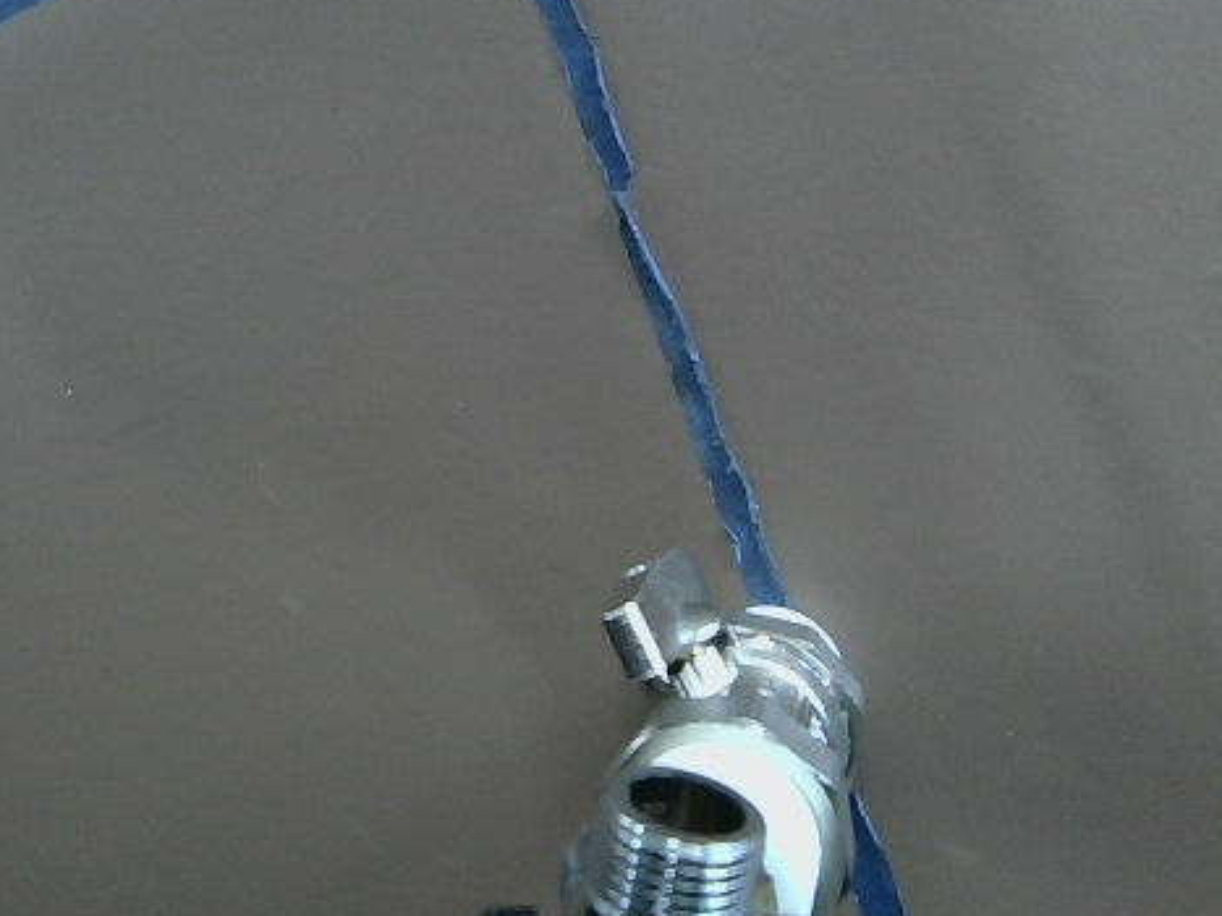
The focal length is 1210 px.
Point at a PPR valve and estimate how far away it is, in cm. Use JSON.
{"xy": [720, 833], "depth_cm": 18.5}
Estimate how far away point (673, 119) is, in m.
0.27
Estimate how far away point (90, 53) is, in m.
0.30
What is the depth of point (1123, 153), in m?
0.24
